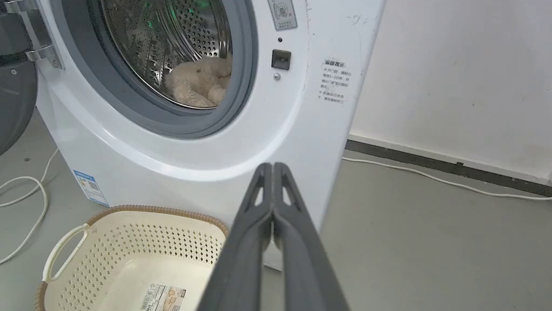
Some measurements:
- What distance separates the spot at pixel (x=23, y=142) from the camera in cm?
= 92.0
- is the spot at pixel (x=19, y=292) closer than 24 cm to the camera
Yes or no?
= no
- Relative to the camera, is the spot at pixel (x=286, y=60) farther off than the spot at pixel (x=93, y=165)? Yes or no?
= no
